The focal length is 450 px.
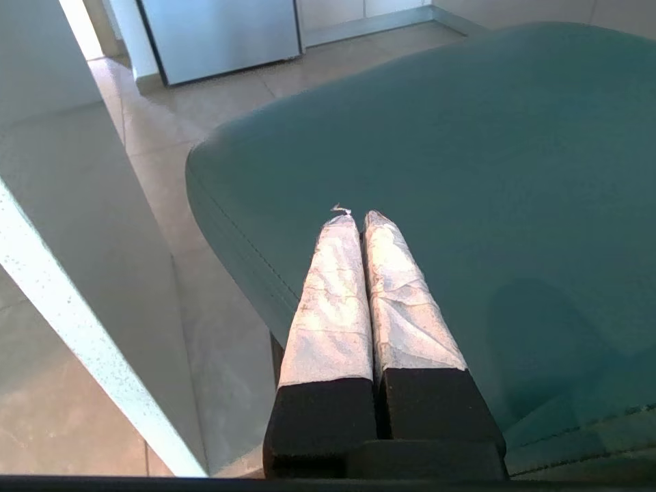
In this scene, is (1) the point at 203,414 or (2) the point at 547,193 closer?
(2) the point at 547,193

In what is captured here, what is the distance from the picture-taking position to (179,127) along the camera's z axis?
1.629 meters

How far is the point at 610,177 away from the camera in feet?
0.933

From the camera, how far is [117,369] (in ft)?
1.625

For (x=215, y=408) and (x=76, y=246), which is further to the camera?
(x=215, y=408)

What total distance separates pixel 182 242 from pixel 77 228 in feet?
2.279

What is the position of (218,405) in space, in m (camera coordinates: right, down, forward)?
(-0.206, 0.301, 0.820)

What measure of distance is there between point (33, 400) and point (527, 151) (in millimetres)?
988

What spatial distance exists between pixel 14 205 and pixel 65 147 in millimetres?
201

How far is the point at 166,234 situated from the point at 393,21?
157.5cm

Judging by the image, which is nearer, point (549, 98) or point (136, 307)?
point (549, 98)

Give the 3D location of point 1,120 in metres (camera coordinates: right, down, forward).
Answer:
(-0.265, -0.102, 0.352)

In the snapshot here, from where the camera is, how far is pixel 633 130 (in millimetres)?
313

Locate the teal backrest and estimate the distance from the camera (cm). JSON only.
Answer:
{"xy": [530, 171], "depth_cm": 29.0}

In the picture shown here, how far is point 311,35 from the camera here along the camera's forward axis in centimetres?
202.0

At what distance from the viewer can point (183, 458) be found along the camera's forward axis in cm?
66.8

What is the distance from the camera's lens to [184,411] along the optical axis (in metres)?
0.710

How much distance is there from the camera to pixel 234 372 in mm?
870
